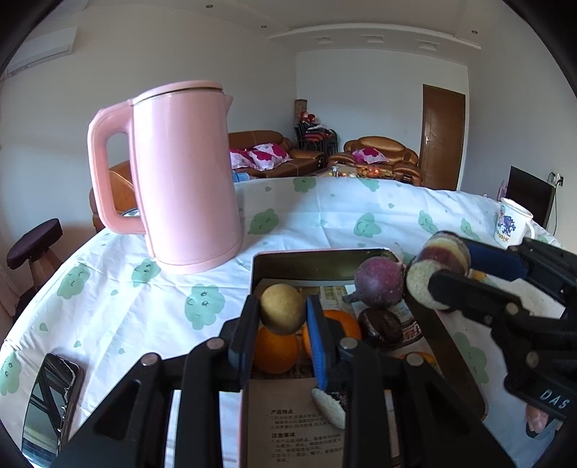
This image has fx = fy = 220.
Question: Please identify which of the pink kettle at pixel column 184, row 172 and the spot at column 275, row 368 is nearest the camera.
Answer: The spot at column 275, row 368.

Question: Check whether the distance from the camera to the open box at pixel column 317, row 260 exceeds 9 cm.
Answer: Yes.

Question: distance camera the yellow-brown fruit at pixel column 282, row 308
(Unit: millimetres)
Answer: 107 mm.

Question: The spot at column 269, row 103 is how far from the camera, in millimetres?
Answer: 3317 mm.

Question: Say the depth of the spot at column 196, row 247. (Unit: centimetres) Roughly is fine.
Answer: 25 cm.

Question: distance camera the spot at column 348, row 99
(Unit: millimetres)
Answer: 3477 mm.

